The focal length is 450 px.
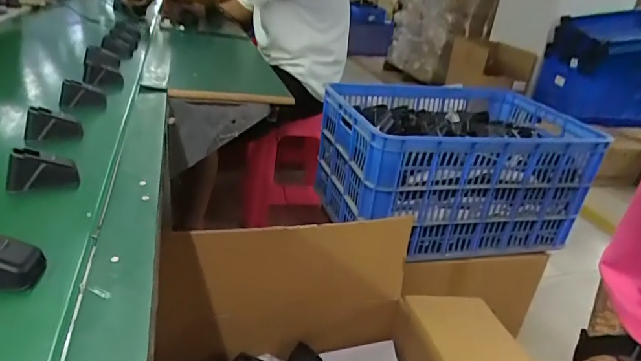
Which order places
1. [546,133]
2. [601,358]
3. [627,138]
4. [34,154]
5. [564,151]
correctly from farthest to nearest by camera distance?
[627,138] → [546,133] → [564,151] → [34,154] → [601,358]

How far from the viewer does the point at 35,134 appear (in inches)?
23.85

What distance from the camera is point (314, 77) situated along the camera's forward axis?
1.607m

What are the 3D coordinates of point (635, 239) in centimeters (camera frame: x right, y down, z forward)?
(24.6, 4.6, 35.5)

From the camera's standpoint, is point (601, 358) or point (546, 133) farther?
point (546, 133)

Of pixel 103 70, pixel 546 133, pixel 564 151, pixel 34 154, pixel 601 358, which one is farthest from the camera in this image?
pixel 546 133

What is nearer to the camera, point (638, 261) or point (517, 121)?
point (638, 261)

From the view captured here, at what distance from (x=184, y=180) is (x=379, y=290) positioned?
2.557ft

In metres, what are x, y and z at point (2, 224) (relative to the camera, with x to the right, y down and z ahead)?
(-0.677, 0.093, 0.971)

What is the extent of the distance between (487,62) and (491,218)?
6.344ft

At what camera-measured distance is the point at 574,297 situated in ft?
5.055

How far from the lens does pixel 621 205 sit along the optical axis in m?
2.208

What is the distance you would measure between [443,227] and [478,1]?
208.9 cm

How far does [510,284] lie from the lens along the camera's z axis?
1036 millimetres

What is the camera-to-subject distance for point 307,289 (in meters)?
0.841

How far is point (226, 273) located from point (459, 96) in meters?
0.790

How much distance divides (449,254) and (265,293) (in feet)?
1.447

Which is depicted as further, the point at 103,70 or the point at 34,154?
the point at 103,70

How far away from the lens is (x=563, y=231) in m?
1.081

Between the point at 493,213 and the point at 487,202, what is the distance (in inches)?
1.52

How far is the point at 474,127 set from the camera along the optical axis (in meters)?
1.091

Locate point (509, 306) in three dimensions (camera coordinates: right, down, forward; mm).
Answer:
(435, 292, 1047)

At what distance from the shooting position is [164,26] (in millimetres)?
1560
